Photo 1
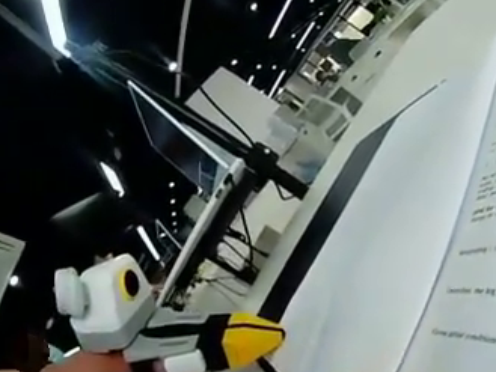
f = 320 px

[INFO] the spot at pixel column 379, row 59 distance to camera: 7.5 ft
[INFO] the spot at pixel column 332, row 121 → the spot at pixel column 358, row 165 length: 9.9 ft
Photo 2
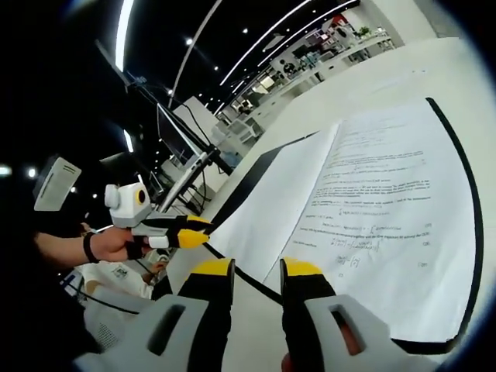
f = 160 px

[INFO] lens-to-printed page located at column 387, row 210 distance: 0.3 ft
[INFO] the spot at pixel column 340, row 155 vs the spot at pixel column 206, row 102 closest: the spot at pixel column 340, row 155
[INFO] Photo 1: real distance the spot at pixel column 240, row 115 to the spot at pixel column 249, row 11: 5.9 ft
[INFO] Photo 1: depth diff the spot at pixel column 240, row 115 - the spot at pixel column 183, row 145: 13.4 ft
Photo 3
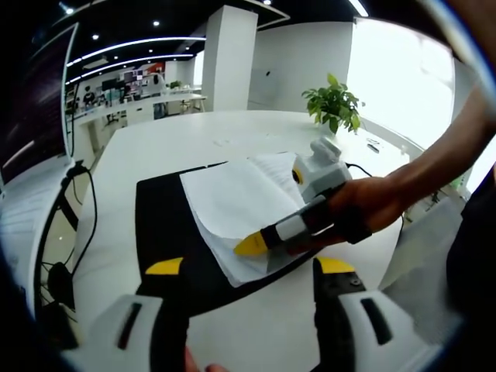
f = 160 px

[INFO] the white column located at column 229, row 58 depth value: 7.1 ft
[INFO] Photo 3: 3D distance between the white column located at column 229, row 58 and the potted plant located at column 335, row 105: 7.9 ft
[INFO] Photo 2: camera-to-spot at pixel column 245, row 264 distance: 0.6 ft
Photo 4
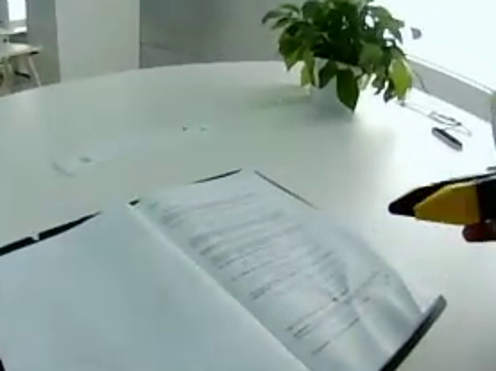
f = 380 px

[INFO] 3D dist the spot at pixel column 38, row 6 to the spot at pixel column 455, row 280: 10.1 ft
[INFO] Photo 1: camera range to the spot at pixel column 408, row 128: 0.9 ft
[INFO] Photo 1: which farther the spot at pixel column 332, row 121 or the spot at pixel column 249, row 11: the spot at pixel column 249, row 11
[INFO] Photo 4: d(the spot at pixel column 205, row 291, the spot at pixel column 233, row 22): 10.0 ft
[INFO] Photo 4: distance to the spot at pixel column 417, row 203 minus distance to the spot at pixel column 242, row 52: -9.1 ft
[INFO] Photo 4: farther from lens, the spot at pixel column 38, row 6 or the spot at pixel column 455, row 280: the spot at pixel column 38, row 6
